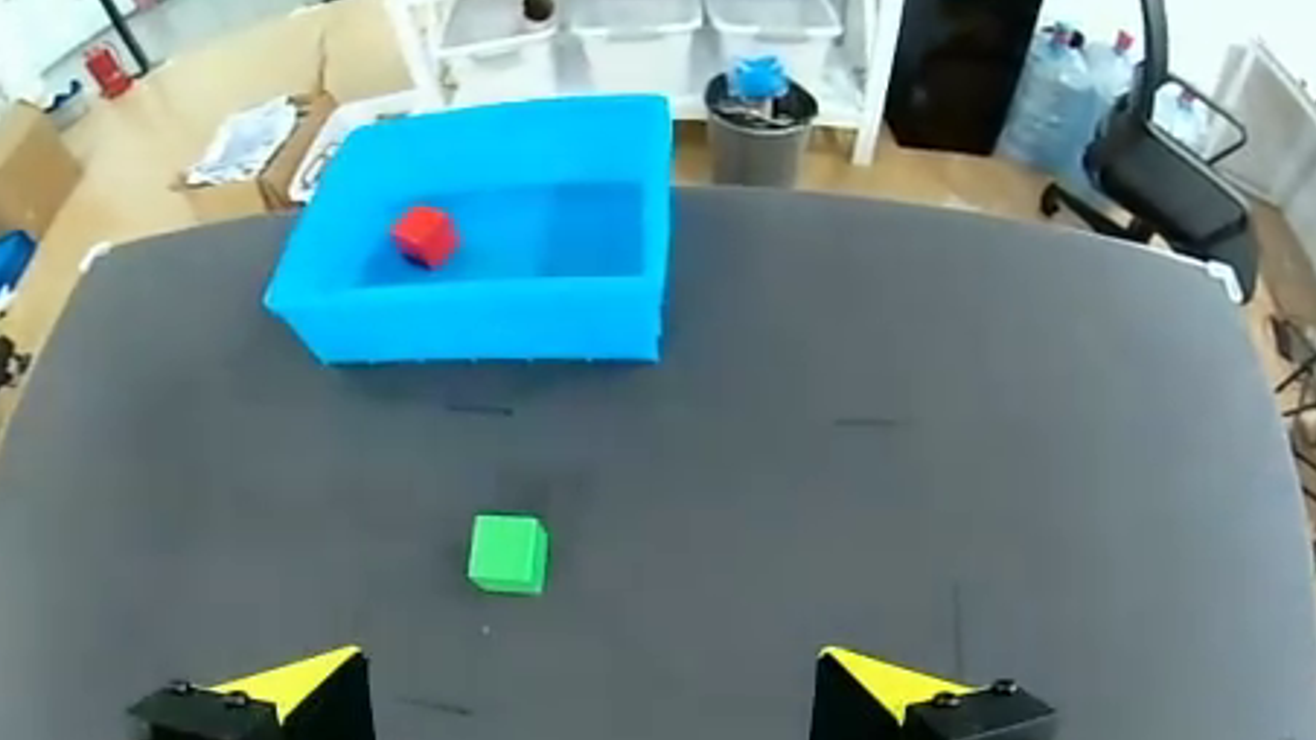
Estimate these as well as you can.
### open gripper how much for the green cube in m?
Roughly 0.037 m.

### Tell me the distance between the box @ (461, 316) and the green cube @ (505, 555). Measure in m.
roughly 0.126 m

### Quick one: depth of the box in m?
It's roughly 0.309 m from the lens.

